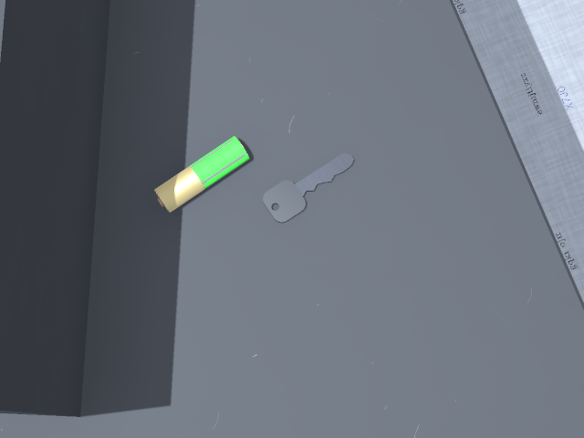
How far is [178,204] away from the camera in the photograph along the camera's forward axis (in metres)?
0.665

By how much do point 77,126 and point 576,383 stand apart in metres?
0.279

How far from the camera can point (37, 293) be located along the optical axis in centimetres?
54.1

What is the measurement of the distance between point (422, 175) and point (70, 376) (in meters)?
0.206

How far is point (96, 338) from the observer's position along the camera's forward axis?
66.3cm

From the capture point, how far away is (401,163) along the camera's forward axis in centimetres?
67.7

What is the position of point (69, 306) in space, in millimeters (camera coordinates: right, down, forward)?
(-105, 41, 614)

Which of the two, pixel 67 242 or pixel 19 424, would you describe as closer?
pixel 67 242

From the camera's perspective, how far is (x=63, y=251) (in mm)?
592

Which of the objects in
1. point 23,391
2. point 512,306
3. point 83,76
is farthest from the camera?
point 512,306

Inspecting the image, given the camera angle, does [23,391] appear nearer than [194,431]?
Yes

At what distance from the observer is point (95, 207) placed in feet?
2.212

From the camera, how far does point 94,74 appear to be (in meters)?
0.654

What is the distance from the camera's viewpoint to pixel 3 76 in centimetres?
46.5

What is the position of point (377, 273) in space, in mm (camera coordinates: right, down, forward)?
(44, 28, 668)

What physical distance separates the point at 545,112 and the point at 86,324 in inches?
41.02

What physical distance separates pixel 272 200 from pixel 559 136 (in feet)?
3.240

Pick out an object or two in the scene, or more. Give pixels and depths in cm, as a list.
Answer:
- battery (202, 174): 66.2 cm
